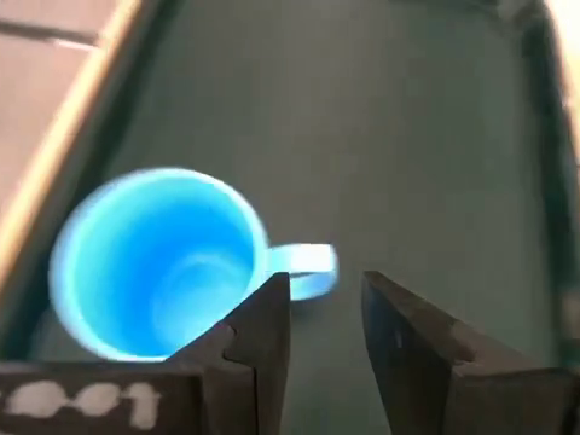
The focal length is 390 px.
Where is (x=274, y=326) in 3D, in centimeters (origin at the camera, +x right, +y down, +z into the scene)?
(-0.3, 2.1, 7.5)

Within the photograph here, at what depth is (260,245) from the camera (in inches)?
6.74

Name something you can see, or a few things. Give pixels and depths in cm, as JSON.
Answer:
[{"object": "cup", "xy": [157, 272], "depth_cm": 23.8}]

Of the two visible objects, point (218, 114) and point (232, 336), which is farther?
point (218, 114)

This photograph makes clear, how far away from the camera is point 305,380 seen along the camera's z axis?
0.229 metres

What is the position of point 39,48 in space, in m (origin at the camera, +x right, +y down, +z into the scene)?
(-0.905, -0.608, 1.414)

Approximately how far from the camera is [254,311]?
79 mm

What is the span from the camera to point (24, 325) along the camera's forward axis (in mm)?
228

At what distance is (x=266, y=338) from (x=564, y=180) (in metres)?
0.295

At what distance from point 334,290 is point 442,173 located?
0.125 m

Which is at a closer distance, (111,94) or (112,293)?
(112,293)

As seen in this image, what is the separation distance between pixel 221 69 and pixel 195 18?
6.9cm

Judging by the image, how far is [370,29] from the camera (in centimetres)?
35.6

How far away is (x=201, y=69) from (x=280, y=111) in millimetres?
80

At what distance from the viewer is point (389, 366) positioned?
3.26 inches

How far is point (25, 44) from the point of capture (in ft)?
4.667

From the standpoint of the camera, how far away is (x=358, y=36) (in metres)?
0.352

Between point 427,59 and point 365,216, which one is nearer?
point 365,216
